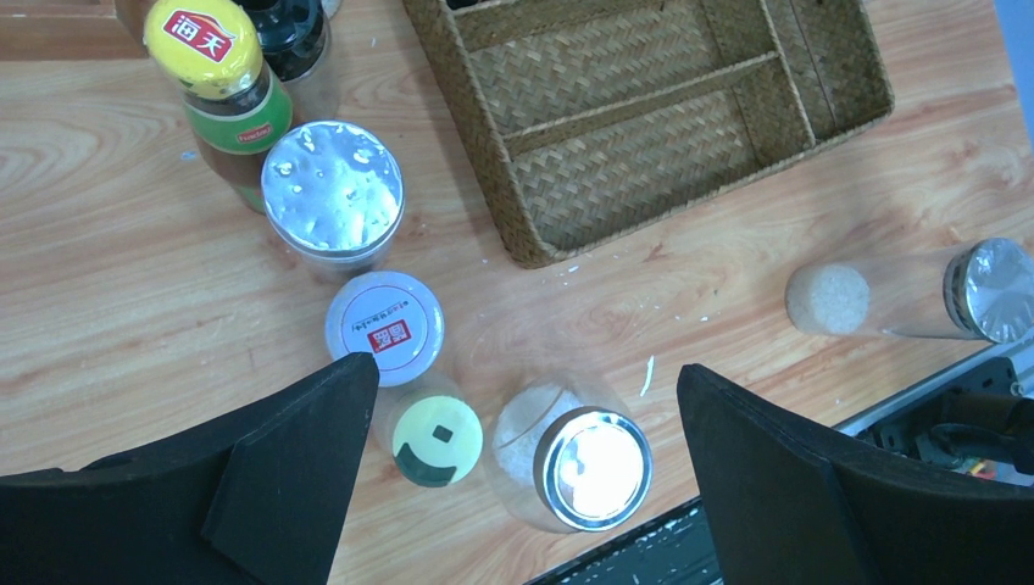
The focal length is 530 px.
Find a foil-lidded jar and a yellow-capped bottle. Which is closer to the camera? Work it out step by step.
Foil-lidded jar: pixel (332, 176), depth: about 21.6 cm
Yellow-capped bottle: pixel (199, 31), depth: about 16.8 cm
Compare the depths: 16.8 < 21.6
Answer: yellow-capped bottle
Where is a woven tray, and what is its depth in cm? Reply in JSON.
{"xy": [633, 104], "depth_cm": 37.3}
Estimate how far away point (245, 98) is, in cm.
19.1
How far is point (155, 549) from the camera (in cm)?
6.4
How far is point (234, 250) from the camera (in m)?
0.34
